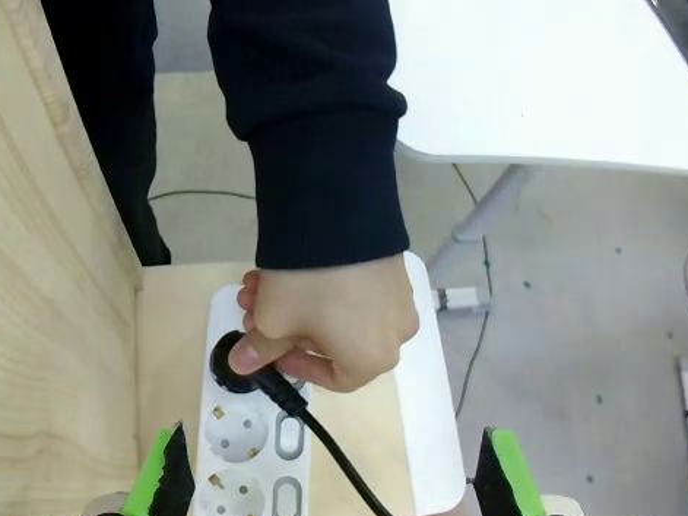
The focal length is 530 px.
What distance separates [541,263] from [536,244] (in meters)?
0.064

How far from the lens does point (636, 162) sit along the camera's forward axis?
59.8 cm

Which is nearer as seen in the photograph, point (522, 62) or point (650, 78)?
point (522, 62)

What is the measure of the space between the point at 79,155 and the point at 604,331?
64.06 inches

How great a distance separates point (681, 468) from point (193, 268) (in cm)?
171.4

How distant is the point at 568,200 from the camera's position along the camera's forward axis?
66.75 inches

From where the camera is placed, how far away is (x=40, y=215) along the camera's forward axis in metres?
0.165

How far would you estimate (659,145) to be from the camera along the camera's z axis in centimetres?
62.3

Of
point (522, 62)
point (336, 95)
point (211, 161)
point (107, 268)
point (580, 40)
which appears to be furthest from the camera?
point (211, 161)

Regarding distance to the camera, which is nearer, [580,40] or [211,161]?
[580,40]

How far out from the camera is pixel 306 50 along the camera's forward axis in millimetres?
206

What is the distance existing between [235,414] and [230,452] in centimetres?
2.3

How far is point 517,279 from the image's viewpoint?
152.2 centimetres

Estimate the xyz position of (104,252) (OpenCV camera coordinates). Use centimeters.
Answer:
(-12.9, -0.4, 26.5)

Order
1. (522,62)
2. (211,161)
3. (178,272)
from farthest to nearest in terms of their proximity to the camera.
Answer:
(211,161)
(522,62)
(178,272)

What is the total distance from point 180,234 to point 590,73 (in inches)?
42.98

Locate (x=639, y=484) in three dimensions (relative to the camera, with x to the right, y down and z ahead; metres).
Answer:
(0.913, 0.668, 1.337)

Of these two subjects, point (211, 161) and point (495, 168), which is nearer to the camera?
point (211, 161)

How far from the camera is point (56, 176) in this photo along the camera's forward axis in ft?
0.600

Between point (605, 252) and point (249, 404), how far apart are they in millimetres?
1638

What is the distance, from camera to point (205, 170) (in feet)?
4.839

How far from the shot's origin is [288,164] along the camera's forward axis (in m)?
0.218

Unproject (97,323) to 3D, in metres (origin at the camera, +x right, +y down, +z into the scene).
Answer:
(-0.124, 0.032, 0.246)
